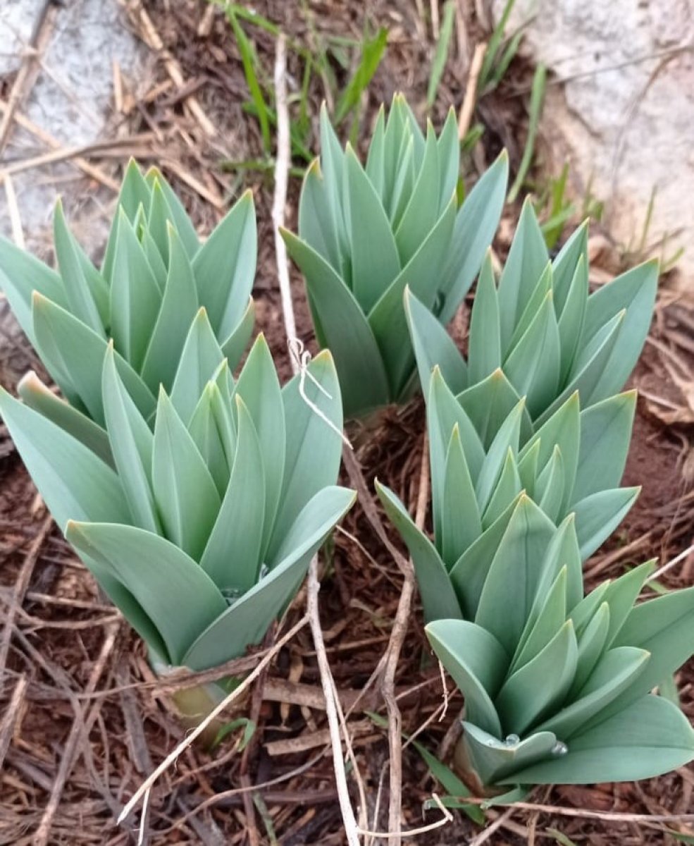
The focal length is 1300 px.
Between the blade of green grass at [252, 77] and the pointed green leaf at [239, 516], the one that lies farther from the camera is the blade of green grass.
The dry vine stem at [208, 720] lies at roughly sixty-two centimetres from the camera.
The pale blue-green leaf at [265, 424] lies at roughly sixty centimetres from the camera.
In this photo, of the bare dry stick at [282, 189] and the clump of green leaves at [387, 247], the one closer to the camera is the clump of green leaves.
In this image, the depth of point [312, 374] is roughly sixty-two centimetres.
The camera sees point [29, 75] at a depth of ninety-two centimetres.
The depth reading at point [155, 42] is ninety-seven centimetres.
